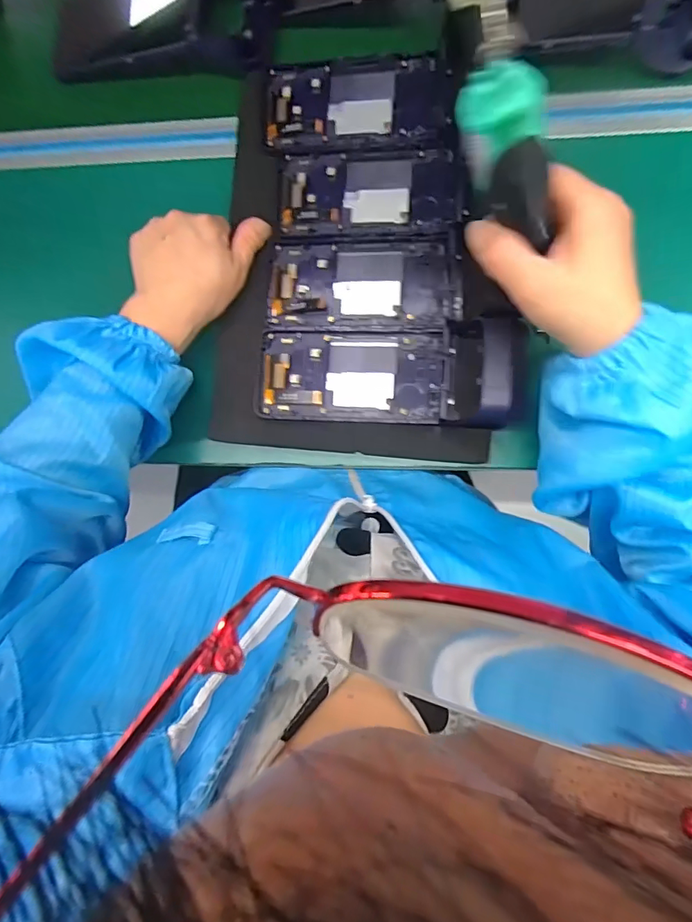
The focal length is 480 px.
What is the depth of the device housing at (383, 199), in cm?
42.2
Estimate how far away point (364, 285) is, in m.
0.413
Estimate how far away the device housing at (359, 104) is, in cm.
42.4
